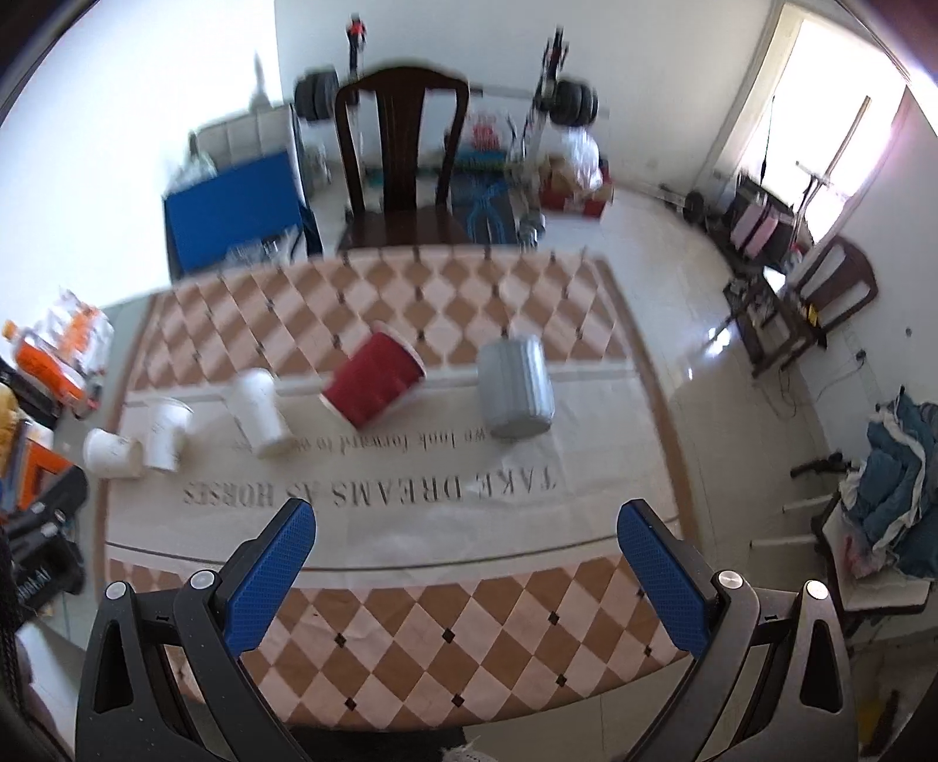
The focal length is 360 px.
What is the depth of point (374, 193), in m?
1.806
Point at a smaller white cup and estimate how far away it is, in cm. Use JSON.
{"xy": [170, 416], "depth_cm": 35.7}
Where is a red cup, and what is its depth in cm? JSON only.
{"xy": [386, 366], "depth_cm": 39.9}
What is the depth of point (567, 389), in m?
0.497
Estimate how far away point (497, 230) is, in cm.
157.0
